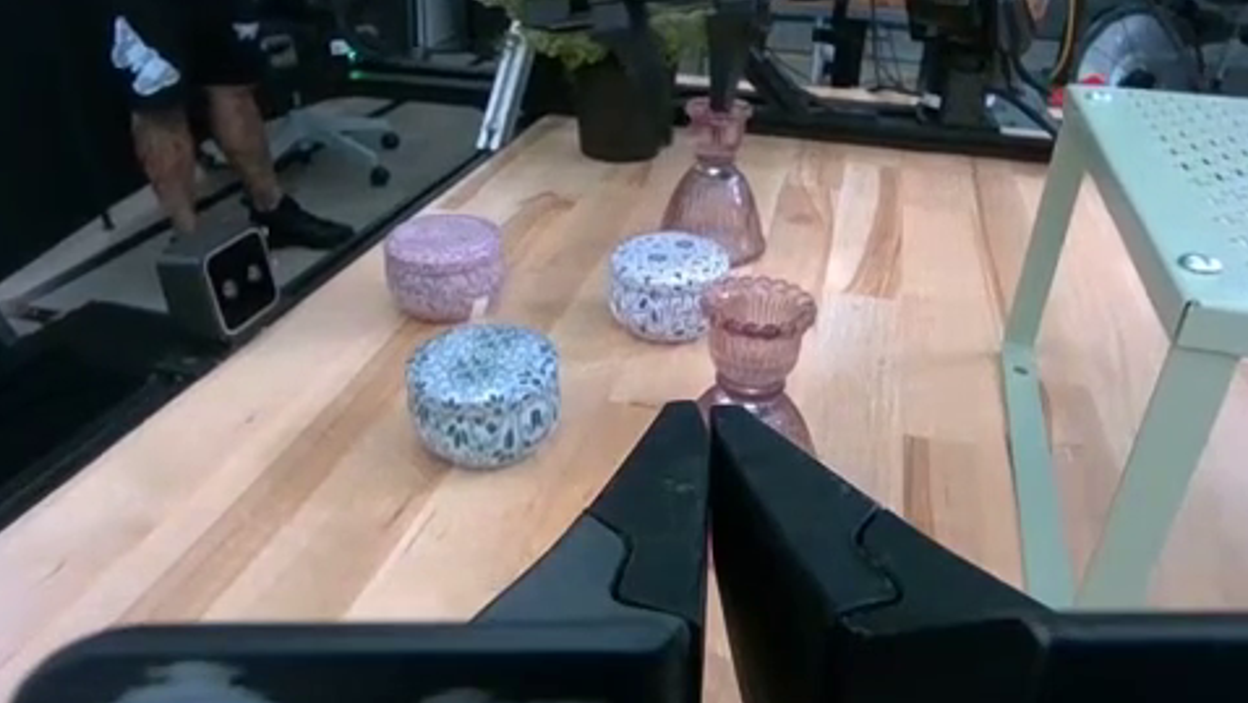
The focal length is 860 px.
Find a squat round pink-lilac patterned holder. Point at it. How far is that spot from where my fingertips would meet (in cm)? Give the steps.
Where the fingertips would meet: at (725, 457), depth ≈ 10.9 cm
Squat round pink-lilac patterned holder: at (445, 246), depth ≈ 43.8 cm
Ahead = object depth - fingertip depth = 43.8 - 10.9 = 32.9 cm
Right of the fingertips ≈ -11.2 cm
Down from the fingertips ≈ -5.2 cm
Distance = √(ahead² + right² + down²) = √(32.9² + (-11.2)² + (-5.2)²) = 35.1 cm
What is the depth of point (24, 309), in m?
2.234
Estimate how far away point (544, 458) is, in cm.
35.6
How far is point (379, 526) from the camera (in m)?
0.319
